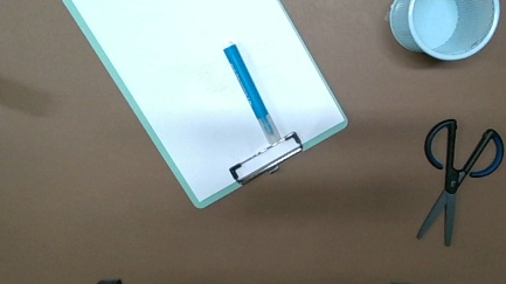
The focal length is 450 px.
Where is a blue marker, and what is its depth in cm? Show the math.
Pixel: (231, 52)
Edge pixels: (228, 45), (275, 142)
Apparent size = sqrt((275 - 228)^2 + (142 - 45)^2) = 108 px
Actual size: about 12.9 cm
Depth = focal length * actual size / apparent size = 450 * 12.9 / 108 = 53.8 cm
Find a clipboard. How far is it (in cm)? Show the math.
Pixel: (161, 11)
Edge pixels: (130, 104), (283, 9)
Apparent size = sqrt((283 - 130)^2 + (104 - 9)^2) = 180 px
Actual size: about 21.9 cm
Depth = focal length * actual size / apparent size = 450 * 21.9 / 180 = 54.8 cm
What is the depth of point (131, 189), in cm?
57.5
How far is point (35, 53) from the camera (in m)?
0.546
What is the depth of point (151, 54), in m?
0.544
